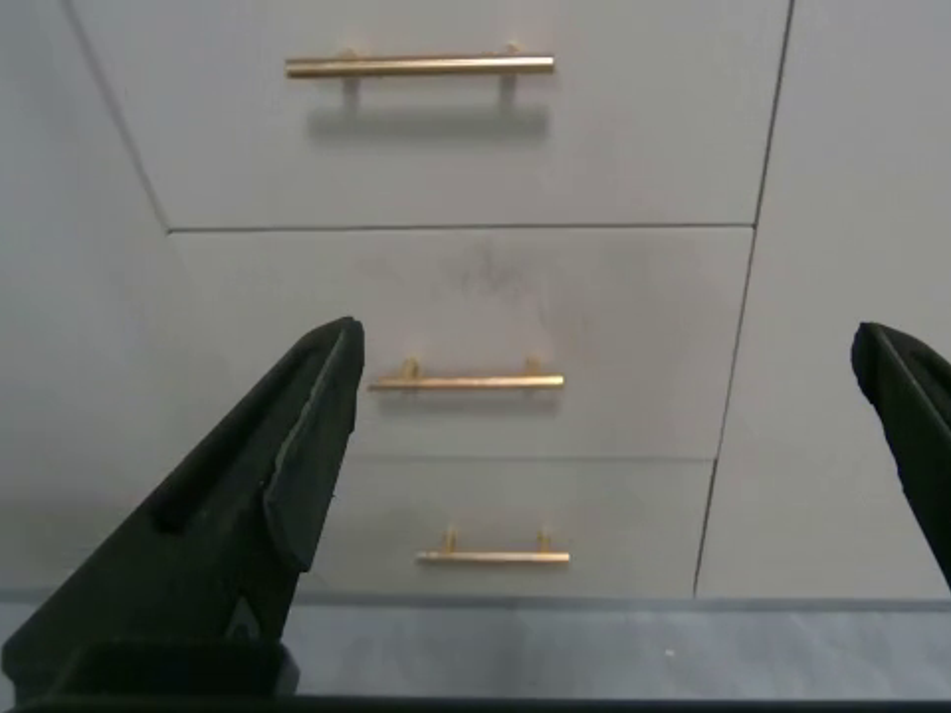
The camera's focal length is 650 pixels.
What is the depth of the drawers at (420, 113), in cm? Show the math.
True size ≈ 38.0 cm
Edges: (123, 113), (767, 113)
Apparent size = 767 - 123 = 644 px
Depth = focal length × true size / apparent size = 650 × 38.0 / 644 = 38.4 cm
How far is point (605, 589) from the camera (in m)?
0.738
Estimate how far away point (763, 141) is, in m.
0.396
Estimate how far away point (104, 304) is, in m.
0.476
